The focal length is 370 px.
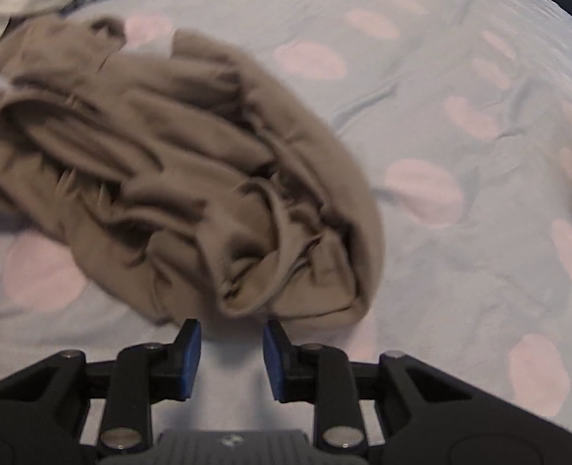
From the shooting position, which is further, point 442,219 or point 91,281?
point 442,219

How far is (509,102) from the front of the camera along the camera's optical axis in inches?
15.66

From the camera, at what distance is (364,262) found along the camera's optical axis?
0.189 meters

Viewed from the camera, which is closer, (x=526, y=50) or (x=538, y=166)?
(x=538, y=166)

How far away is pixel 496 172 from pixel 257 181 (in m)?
0.249

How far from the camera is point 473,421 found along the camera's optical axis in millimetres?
58

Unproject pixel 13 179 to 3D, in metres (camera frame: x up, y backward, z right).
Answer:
(0.037, -0.202, -0.180)

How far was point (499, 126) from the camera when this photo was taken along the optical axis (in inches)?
14.25

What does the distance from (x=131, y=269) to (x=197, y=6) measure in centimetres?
33.4

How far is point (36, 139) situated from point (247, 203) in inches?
6.22

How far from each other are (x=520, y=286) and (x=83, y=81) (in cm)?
37.5

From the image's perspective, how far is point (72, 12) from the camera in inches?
13.80

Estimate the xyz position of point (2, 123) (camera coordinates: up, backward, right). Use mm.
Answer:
(79, -202, -197)

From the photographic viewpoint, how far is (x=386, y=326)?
22.6 centimetres

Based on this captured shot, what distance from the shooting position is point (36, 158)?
21.7 centimetres

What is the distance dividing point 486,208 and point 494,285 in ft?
0.236

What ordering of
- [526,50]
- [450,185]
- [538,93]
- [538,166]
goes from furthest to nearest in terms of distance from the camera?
[526,50], [538,93], [538,166], [450,185]

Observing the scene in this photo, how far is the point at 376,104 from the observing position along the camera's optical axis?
13.06 inches

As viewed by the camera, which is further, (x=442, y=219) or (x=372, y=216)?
(x=442, y=219)

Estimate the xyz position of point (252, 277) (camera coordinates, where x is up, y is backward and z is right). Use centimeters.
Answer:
(-2.0, -16.1, -1.4)

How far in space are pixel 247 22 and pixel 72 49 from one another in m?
0.191

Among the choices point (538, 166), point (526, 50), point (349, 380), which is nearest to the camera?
point (349, 380)

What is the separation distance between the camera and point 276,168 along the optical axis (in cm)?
21.9
